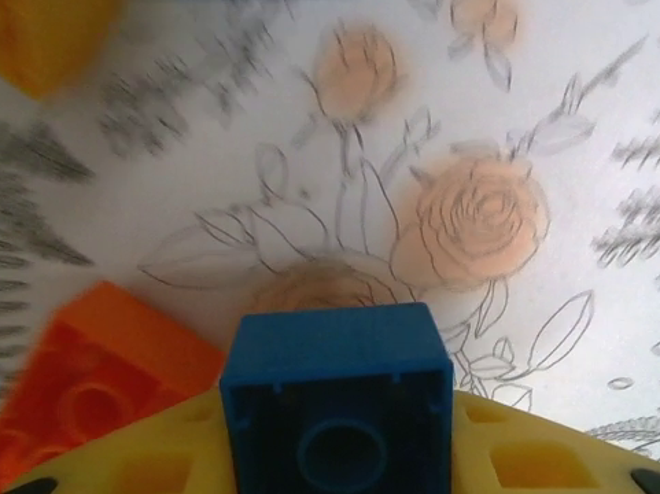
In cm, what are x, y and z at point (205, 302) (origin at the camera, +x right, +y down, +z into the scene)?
(-2.7, 1.2, 11.7)

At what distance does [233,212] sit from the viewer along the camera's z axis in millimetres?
112

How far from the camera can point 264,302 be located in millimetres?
117

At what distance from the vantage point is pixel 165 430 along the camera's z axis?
0.078 meters

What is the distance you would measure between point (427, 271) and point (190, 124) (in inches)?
2.28

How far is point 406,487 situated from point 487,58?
78mm

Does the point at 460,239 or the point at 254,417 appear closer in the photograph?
the point at 254,417

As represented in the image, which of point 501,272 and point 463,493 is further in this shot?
point 501,272

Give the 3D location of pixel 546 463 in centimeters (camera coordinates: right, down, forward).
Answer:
(2.9, 2.9, 7.2)

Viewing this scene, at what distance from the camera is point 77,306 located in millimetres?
99

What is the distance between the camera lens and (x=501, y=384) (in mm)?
119

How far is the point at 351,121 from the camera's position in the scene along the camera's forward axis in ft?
0.349

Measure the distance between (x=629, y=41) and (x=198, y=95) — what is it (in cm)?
8.5

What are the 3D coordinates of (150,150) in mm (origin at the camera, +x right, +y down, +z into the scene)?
(-37, -20, 110)

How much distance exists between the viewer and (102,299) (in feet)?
0.345

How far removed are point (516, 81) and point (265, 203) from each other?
0.183 ft

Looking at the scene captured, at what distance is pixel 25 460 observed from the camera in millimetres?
106

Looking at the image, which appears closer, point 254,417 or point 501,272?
point 254,417

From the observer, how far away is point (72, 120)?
4.30 inches

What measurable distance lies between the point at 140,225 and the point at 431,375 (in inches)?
2.75

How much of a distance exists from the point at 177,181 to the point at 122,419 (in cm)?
4.7
